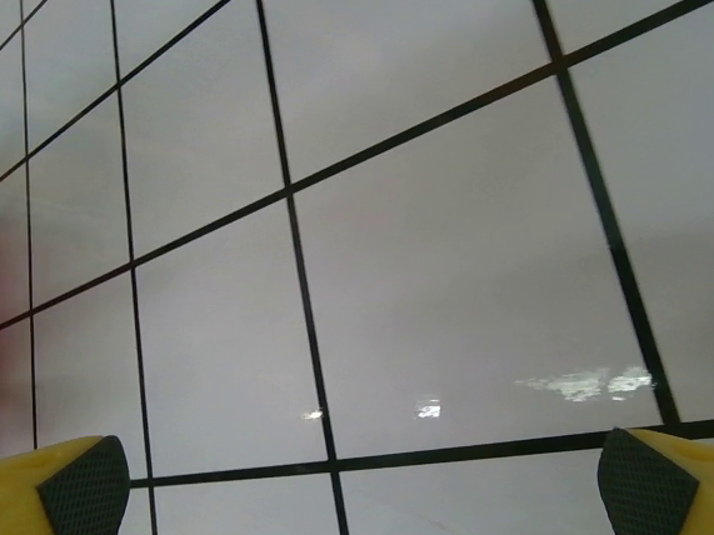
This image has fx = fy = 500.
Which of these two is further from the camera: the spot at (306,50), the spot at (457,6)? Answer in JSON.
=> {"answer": "spot at (306,50)"}
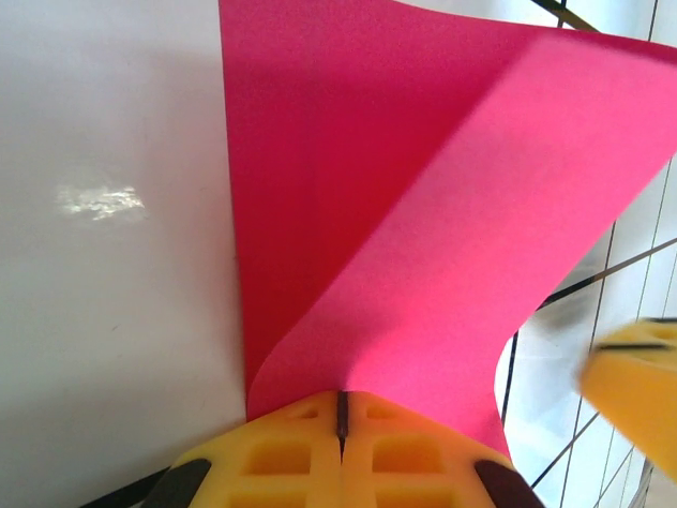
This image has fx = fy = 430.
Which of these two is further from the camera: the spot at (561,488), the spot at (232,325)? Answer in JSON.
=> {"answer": "spot at (561,488)"}
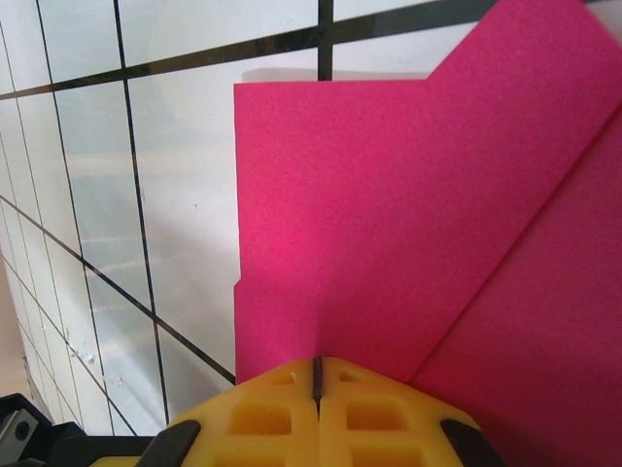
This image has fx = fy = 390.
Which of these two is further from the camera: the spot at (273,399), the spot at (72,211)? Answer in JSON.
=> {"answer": "spot at (72,211)"}
